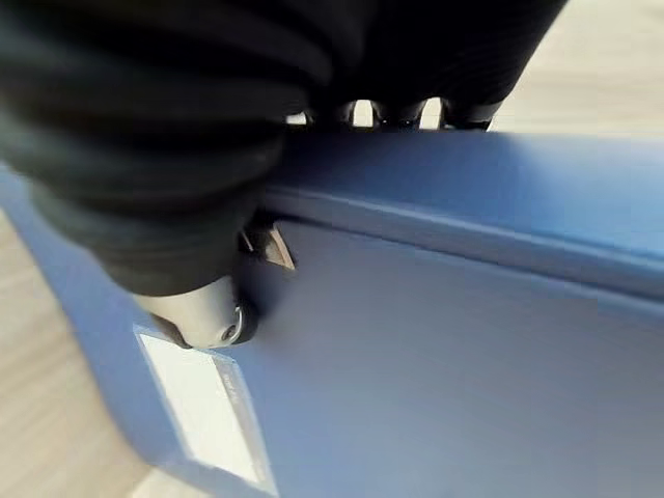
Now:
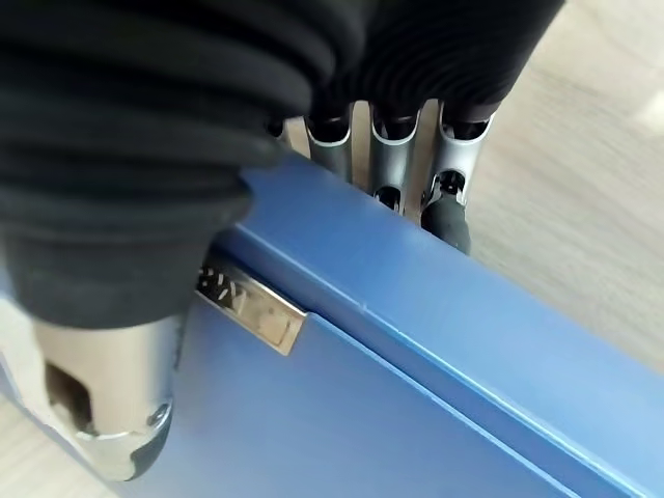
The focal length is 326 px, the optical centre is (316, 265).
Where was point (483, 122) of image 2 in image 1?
on the gripper
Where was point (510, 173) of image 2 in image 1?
hidden
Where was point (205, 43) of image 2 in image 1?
on the gripper
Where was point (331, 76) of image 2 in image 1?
on the gripper
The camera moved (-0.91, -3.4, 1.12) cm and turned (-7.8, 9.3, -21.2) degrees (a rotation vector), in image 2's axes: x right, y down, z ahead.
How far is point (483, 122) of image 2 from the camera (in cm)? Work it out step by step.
In image 1: it moves with the camera, so can't triangulate
Depth by eye: about 12.0 cm
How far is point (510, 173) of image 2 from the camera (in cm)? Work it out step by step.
In image 1: hidden, so can't triangulate
Depth by eye: about 16.1 cm
